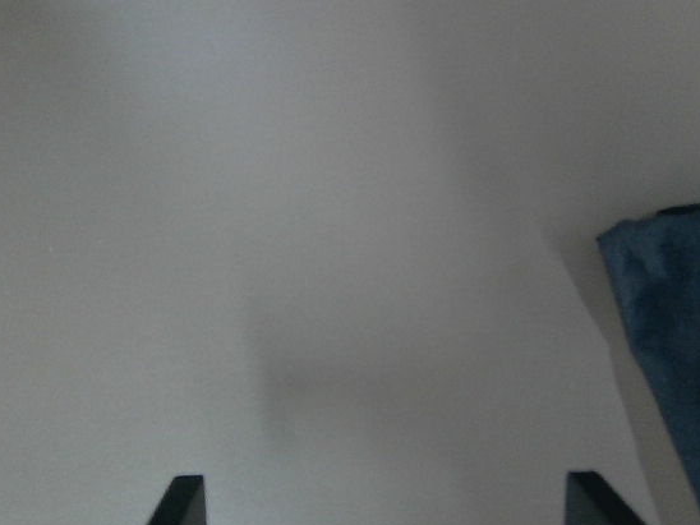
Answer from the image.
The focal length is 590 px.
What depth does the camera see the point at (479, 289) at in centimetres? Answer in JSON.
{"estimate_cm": 24.0}
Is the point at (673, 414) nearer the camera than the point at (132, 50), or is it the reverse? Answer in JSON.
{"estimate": "point at (673, 414)"}
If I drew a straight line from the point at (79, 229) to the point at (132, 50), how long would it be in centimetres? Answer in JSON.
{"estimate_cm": 8.1}
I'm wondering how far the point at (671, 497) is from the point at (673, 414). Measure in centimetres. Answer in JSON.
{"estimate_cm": 3.2}
